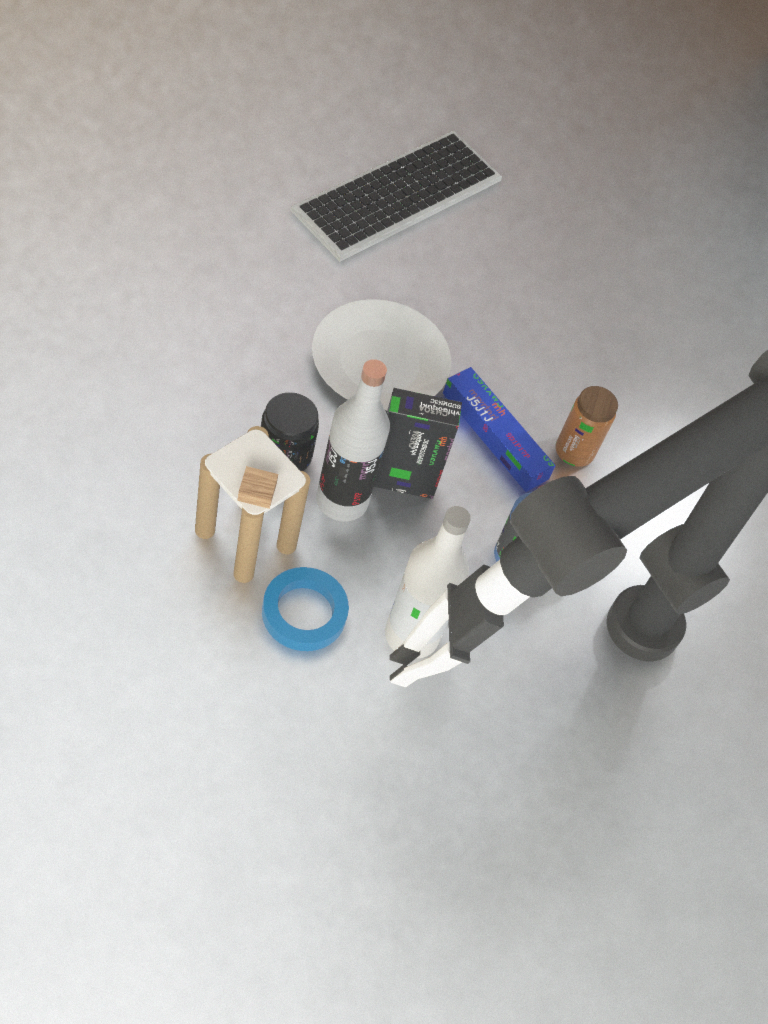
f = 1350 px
Estimate how far from the lens the bottle at <429, 579> is. -> Looks like 1.65 m.
Range to the spot at pixel <352, 369>? -> 2.05 m or so.
Distance of the keyboard at <395, 195> from the lens? -> Depth: 2.24 m.
Is the distance from the camera to the spot at pixel <561, 418> smaller than the distance from the camera to the spot at pixel <361, 460>? Answer yes or no. -> No.
Say the depth of the jar at <587, 426>. -> 1.94 m from the camera.
How far off is the spot at pixel <313, 825> from whoever took this picture? -> The spot at pixel <313, 825> sits about 1.66 m away.
Is the spot at pixel <316, 97> in excess of 1 m from the lens? Answer yes or no. -> Yes.
By how much does the camera's distance to the spot at pixel <308, 614> exceed its distance to the spot at pixel <656, 448>? -> The spot at pixel <308, 614> sits 0.47 m further back.
